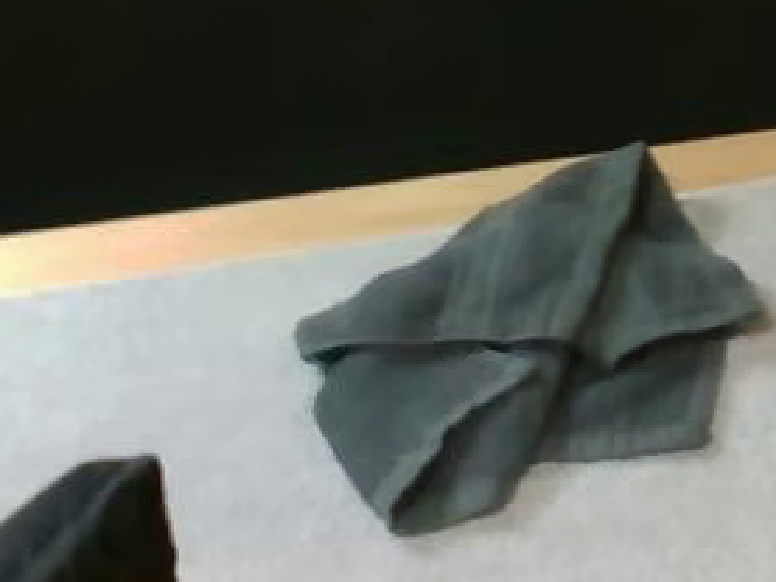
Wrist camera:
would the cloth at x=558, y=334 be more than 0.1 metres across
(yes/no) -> Yes
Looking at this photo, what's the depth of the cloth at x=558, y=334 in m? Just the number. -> 0.712
